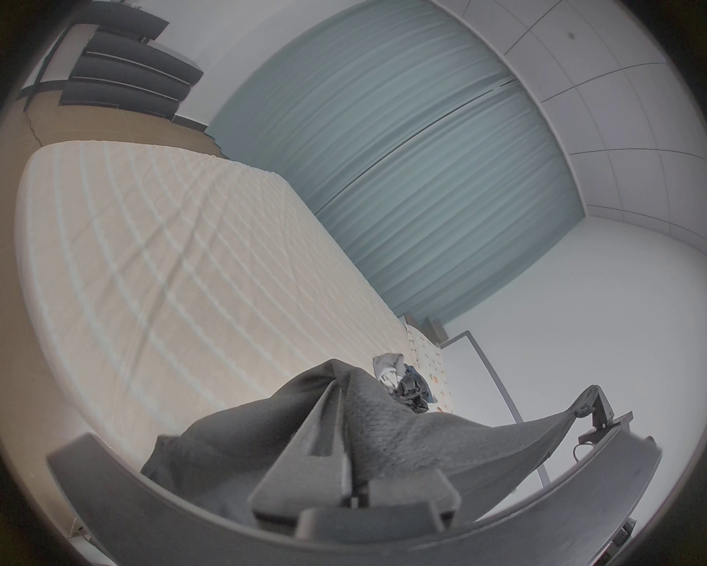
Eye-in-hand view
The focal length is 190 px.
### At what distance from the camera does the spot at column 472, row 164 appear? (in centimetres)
134.8

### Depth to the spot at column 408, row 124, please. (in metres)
1.301

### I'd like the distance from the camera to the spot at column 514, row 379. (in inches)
37.1

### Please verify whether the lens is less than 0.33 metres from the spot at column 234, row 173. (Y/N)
N

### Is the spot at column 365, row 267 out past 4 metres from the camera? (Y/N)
N

